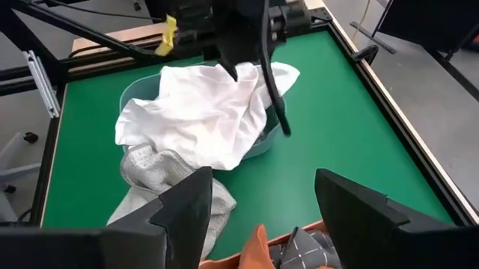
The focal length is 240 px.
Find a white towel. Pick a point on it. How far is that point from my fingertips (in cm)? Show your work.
Where the fingertips would meet: pixel (267, 178), depth ≈ 10.9 cm
White towel: pixel (202, 122), depth ≈ 41.0 cm
Ahead = object depth − fingertip depth = 41.0 − 10.9 = 30.1 cm
Right of the fingertips ≈ -8.0 cm
Down from the fingertips ≈ -4.3 cm
Total distance = √(ahead² + right² + down²) = √(30.1² + (-8.0)² + (-4.3)²) = 31.4 cm
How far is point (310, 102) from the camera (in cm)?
57.1
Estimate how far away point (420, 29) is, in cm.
182.3
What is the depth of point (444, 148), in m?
1.45
